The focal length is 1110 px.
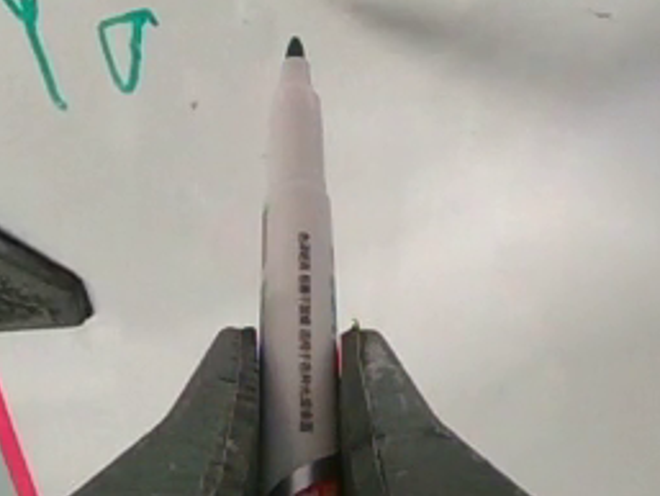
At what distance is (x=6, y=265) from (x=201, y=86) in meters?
0.067

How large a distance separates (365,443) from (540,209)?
0.387 ft

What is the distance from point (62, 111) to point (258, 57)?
45 millimetres

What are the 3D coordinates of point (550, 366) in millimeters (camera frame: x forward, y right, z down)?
(242, 48, 26)

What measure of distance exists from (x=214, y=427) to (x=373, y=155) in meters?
0.115

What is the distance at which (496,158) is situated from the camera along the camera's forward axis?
0.686ft

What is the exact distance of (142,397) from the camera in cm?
27.8

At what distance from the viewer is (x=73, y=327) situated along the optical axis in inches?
10.41

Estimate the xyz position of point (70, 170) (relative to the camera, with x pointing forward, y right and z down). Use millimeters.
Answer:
(232, -55, -16)

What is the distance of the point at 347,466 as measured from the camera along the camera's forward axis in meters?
0.114

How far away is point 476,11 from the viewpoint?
18.9 centimetres

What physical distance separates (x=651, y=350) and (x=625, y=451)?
32 mm

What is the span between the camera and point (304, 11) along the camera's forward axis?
196 millimetres

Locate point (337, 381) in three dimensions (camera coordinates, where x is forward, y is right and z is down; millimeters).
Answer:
(135, 1, 16)

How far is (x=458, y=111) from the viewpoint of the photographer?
0.204m

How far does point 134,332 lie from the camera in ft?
0.861

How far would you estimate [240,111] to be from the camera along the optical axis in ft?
0.701
